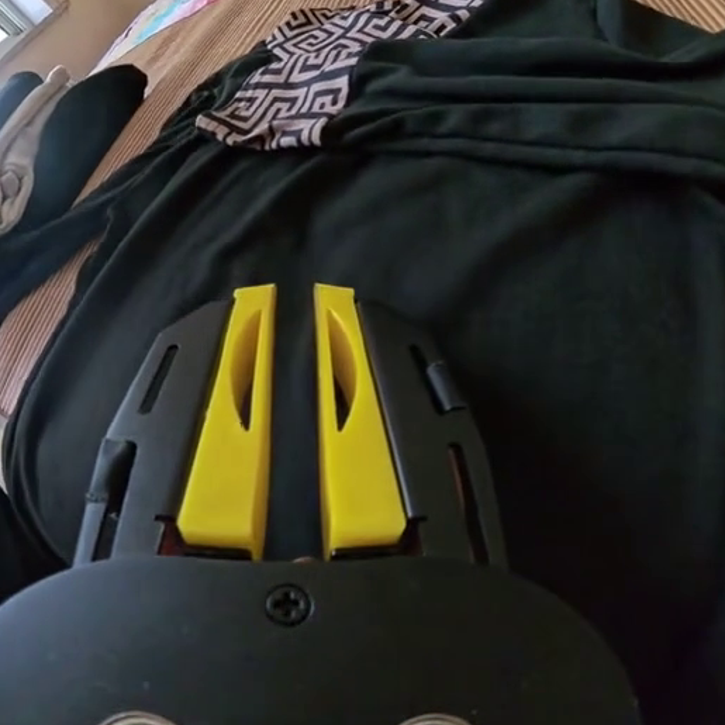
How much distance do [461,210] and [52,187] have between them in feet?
1.403

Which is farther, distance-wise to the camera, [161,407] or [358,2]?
[358,2]

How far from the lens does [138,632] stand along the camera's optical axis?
0.041 m

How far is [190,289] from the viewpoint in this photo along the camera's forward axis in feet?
0.646

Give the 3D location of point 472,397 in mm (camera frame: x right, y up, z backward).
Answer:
(38, -13, -137)

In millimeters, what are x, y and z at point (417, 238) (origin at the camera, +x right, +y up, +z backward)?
(25, 52, -164)

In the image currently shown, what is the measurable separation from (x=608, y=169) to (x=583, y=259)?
39 mm

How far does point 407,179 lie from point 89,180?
0.373 meters

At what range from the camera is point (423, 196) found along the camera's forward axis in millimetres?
171

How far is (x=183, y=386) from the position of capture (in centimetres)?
8.1

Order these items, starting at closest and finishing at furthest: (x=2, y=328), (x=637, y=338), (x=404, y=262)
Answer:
(x=637, y=338)
(x=404, y=262)
(x=2, y=328)

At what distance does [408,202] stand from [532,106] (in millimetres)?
72

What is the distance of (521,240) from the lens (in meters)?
0.145

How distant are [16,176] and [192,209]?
0.936 feet

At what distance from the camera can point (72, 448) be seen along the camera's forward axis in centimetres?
18.1

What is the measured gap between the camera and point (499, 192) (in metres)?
0.155

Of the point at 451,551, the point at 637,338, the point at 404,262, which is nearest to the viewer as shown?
the point at 451,551

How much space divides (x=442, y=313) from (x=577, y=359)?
0.170 feet

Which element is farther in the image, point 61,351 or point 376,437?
point 61,351

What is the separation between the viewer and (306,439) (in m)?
0.152

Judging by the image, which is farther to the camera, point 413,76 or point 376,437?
point 413,76

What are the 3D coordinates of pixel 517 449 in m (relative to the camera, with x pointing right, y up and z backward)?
(0.050, -0.029, -0.124)

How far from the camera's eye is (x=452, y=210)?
16.2 cm
